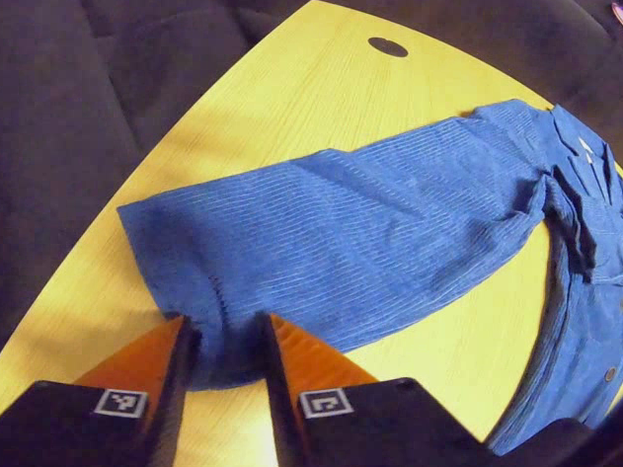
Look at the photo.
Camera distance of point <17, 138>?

Approx. 0.240 m.

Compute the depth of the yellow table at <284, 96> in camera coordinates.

Approx. 0.246 m.

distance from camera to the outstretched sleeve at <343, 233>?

Approx. 0.189 m.

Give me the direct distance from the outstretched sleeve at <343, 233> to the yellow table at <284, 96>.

Approx. 0.149 m.

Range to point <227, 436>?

Approx. 0.127 m.

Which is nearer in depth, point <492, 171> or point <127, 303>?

Point <127, 303>.

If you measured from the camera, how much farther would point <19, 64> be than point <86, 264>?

Approx. 0.038 m.

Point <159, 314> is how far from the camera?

Approx. 0.148 m.

